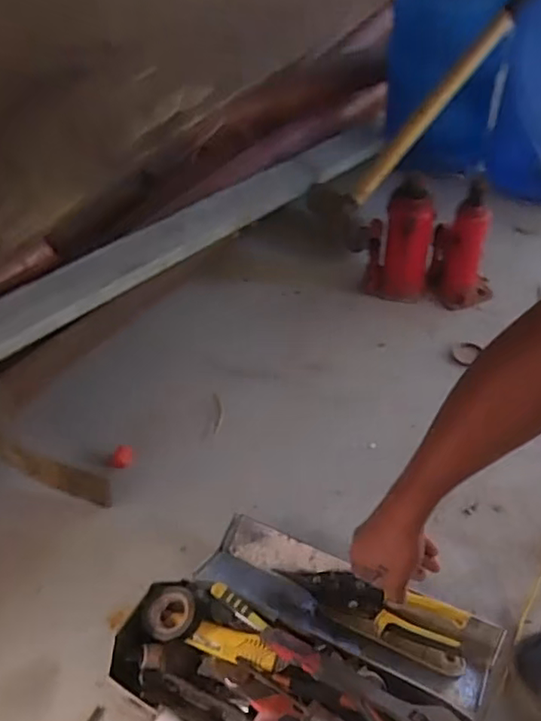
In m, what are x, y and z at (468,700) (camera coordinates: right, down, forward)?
(0.218, 0.378, 0.580)

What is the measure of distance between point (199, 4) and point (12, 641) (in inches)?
28.16

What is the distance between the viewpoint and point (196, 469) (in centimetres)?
89.9

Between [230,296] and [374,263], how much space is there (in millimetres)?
284

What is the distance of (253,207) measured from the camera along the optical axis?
1.285 meters

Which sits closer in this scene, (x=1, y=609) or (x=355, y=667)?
(x=355, y=667)

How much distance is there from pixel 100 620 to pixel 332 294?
0.715 metres

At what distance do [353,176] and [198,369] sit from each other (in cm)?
59.2

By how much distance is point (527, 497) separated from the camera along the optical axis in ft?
2.600

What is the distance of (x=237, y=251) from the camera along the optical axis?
1.175m

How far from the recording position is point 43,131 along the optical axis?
19.4 centimetres

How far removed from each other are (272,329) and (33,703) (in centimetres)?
67.1

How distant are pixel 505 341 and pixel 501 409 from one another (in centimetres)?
5.4

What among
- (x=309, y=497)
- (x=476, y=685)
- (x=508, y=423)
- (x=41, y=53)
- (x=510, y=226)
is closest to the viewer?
(x=41, y=53)

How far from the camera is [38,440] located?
0.877m

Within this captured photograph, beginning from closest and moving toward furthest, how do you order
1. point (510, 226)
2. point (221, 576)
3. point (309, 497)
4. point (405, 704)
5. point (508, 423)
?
point (508, 423), point (405, 704), point (221, 576), point (309, 497), point (510, 226)

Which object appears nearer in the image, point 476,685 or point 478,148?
point 476,685

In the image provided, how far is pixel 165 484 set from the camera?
87.4 centimetres

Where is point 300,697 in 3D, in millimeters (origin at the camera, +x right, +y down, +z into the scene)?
(27, 341, 549)

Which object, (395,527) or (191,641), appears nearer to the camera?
(395,527)

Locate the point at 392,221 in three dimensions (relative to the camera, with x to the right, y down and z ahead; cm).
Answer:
(21.8, -23.5, 108.0)

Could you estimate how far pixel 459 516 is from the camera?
2.548ft

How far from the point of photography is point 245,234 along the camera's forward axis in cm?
120.7
